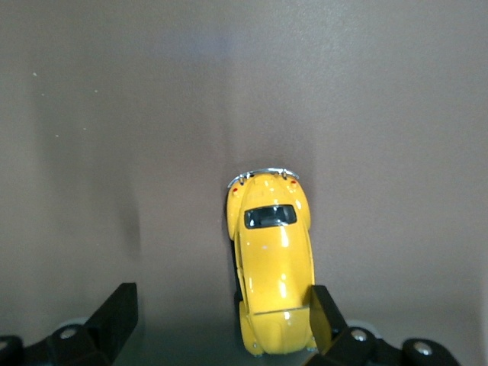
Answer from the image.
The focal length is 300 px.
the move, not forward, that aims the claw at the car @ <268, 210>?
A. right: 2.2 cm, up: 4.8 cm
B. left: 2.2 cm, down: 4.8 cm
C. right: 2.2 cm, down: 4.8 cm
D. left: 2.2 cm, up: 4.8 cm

A

